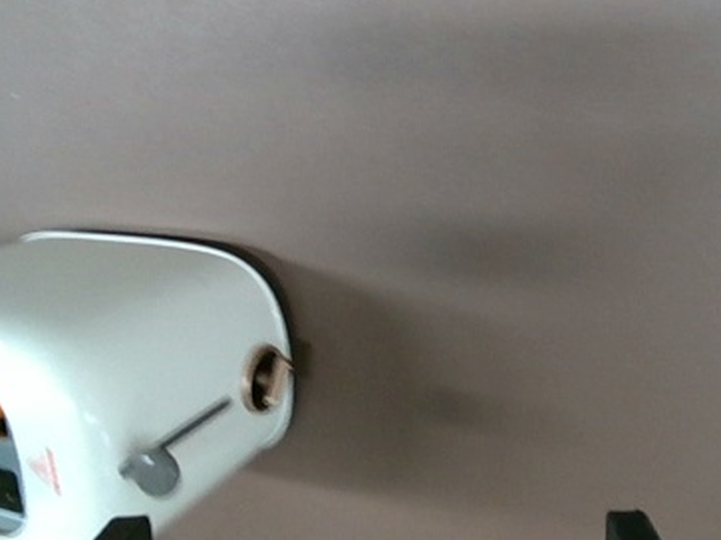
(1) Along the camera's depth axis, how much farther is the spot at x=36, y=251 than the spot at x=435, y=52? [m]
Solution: 0.106 m.
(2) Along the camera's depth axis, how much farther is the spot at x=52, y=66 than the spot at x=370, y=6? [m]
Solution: 0.114 m.
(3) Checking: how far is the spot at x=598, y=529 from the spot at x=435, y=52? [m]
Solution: 0.276 m.
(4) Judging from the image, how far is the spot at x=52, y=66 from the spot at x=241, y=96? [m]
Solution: 0.147 m.
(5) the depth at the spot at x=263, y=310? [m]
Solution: 0.451 m.
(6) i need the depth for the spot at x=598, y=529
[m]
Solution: 0.421 m.
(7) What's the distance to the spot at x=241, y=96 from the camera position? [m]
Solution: 0.450 m.
